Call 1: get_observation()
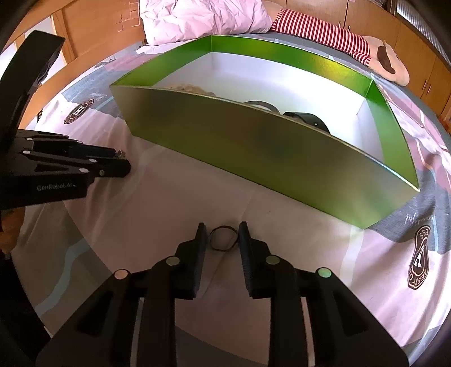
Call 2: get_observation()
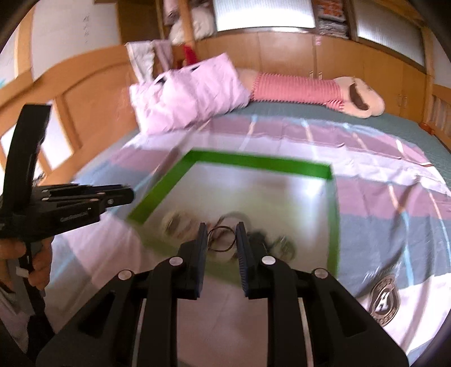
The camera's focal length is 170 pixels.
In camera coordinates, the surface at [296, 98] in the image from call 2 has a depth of 810 millimeters.
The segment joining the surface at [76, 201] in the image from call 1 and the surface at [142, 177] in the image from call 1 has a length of 88 millimeters.
